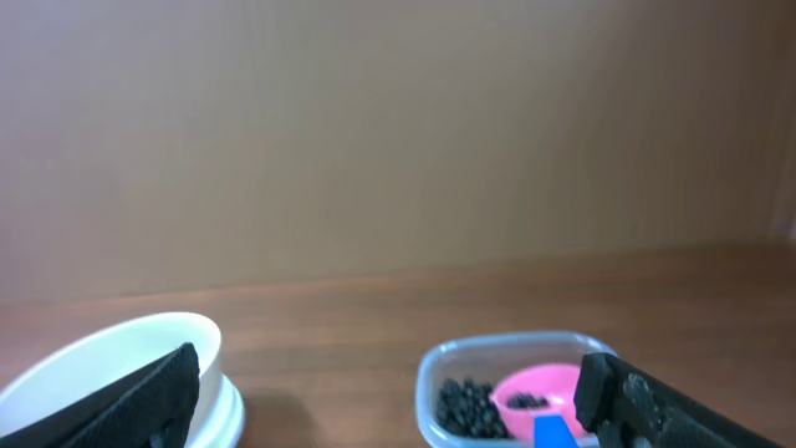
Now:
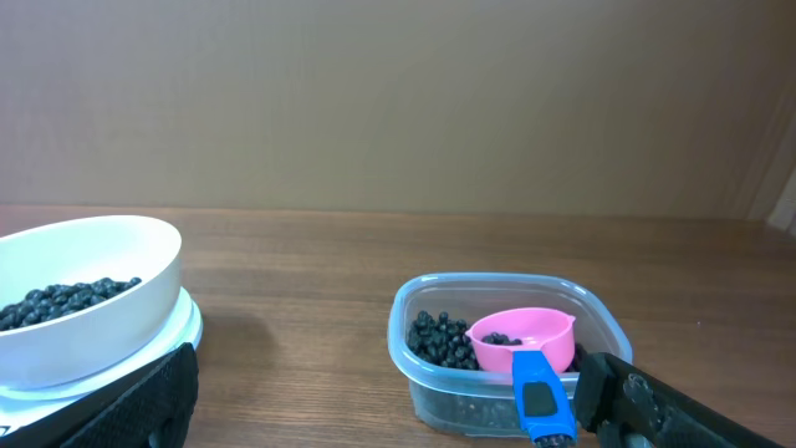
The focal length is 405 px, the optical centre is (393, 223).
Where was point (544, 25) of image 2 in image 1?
[530, 85]
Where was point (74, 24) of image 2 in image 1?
[114, 141]
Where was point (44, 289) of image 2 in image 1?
hidden
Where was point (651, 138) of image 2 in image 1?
[652, 172]
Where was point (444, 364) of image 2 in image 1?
[473, 430]
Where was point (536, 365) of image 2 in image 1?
[557, 431]
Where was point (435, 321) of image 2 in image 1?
[461, 387]
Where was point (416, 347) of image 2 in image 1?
[444, 417]
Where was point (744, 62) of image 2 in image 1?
[728, 92]
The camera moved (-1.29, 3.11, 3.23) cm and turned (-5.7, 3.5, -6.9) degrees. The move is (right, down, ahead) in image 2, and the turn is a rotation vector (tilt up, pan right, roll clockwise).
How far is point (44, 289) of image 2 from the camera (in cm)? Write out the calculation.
In image 1: hidden, so can't triangulate
Depth by eye ≈ 34.3 cm
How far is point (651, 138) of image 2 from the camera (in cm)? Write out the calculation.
In image 1: (652, 172)
Lens distortion: small
With the camera's turn undone = (652, 172) rotated by (5.7, -3.5, 6.9) degrees = (628, 163)
Shift in y = 163 - 138 = 25 px
Pixels from centre = 163 - 223 = -60 px
Depth = (focal length * move down - pixels from centre * move ahead) / shift = (405 * 3.11 - (-60) * 3.23) / 25 = (1259.55 - (-193.8)) / 25 = 1453.35 / 25 = 58.1 cm
